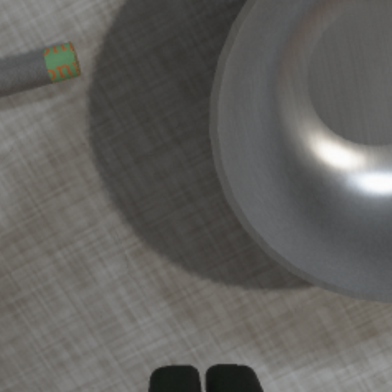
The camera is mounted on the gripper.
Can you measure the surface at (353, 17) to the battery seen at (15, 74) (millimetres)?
137
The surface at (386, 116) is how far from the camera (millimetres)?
415
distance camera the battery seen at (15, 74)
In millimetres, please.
382
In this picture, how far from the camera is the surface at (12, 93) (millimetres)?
387
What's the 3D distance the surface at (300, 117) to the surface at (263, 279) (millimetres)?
78
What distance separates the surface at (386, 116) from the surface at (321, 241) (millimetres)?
61
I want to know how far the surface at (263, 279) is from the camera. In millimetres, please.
443
